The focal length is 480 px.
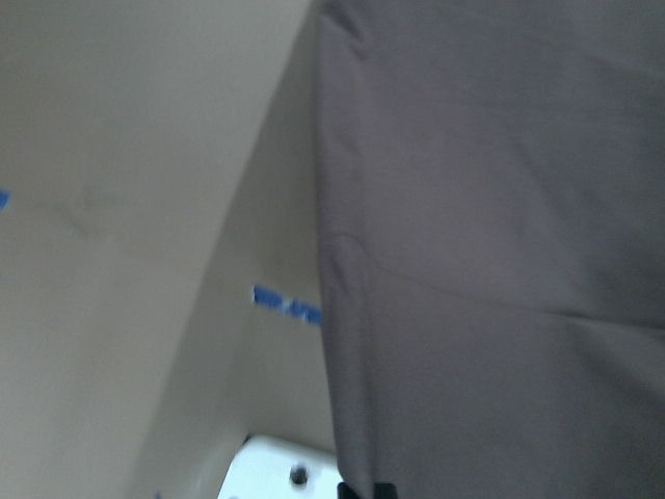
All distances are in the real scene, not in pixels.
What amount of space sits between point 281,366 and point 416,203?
0.12 metres

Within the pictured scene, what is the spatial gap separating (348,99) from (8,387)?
25.0 centimetres

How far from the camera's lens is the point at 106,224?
0.27 metres

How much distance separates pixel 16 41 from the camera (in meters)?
0.26

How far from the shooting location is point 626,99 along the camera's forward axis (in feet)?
0.94

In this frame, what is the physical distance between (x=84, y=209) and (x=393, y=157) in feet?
0.57

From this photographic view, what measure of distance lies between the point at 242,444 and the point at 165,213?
139 millimetres

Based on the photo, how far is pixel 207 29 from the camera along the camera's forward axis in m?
0.27

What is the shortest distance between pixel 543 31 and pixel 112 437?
1.118 feet

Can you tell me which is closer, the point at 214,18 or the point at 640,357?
the point at 214,18

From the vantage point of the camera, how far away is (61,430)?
0.27 m

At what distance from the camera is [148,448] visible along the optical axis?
276 millimetres

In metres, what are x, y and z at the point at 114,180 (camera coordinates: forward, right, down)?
(0.267, -0.120, -0.040)

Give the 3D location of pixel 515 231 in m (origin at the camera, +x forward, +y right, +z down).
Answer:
(0.284, 0.107, -0.012)

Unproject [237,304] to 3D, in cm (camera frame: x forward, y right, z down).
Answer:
(27.6, -5.4, 2.9)

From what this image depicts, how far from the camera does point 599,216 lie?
0.945 feet

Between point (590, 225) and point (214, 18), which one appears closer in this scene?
point (214, 18)

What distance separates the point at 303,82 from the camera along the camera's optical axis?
272mm

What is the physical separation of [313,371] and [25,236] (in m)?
0.18

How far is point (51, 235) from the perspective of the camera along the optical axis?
26.6 cm
